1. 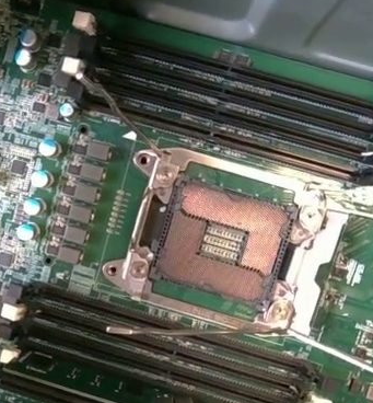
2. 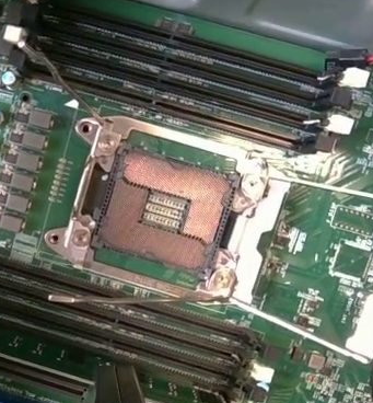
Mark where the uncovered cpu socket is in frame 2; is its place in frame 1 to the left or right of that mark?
Right

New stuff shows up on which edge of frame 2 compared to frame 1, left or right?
Right

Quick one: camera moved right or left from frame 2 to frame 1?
Left

